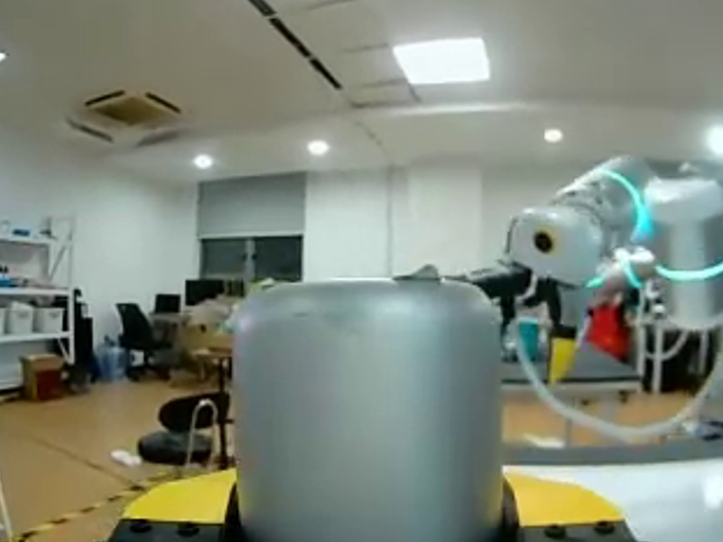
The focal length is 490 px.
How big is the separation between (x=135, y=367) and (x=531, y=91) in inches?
190.96

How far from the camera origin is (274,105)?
3940 millimetres

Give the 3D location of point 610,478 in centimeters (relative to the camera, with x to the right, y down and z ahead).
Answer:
(34.0, 28.8, 57.2)

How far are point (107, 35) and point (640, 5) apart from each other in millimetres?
3271

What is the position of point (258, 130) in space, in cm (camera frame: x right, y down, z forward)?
(-98.1, -132.1, 444.8)

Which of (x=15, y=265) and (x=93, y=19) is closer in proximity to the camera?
(x=93, y=19)

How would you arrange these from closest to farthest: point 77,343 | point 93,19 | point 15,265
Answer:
point 93,19
point 15,265
point 77,343

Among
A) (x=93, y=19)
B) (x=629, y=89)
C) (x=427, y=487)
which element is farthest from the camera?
(x=629, y=89)

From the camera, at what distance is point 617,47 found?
107.00 inches

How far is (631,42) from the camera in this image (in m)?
2.621

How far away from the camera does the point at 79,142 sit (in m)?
4.391

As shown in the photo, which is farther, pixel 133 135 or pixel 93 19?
pixel 133 135

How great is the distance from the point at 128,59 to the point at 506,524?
3.625 metres

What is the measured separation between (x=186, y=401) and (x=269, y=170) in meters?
4.291

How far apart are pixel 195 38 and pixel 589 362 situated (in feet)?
9.473

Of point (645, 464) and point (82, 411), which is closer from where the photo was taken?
point (645, 464)

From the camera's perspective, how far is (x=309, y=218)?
18.252 ft

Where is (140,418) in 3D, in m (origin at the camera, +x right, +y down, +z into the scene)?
(-1.735, 1.146, 3.446)

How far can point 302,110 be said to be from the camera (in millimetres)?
4051

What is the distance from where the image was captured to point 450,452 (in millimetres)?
74

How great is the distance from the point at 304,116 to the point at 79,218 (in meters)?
2.662

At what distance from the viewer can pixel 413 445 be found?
0.237ft

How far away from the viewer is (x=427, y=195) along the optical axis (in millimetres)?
5183
